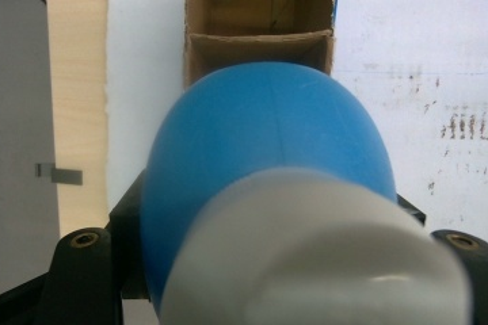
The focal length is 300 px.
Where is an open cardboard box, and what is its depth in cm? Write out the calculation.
Position in the image: (255, 41)
Endpoints: (186, 42), (331, 42)
Span in the image = 331 - 186 = 145 px
Physical span ≈ 9.6 cm
Distance from the camera = focal length * physical span / span in the image = 300 * 9.6 / 145 = 19.9 cm
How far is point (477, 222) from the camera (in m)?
0.370
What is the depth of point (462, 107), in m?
0.350
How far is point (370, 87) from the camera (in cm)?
35.2
